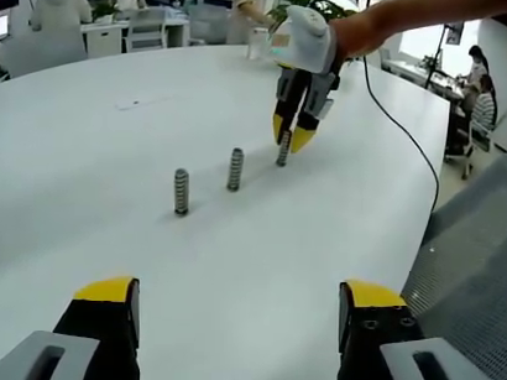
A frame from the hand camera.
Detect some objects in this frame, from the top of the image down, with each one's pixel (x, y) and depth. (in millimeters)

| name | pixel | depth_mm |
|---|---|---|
| green potted plant | [103, 11] | 2697 |
| gray mesh chair | [147, 30] | 2685 |
| white desk | [104, 40] | 2390 |
| green potted plant | [429, 63] | 2979 |
| white desk | [447, 88] | 2279 |

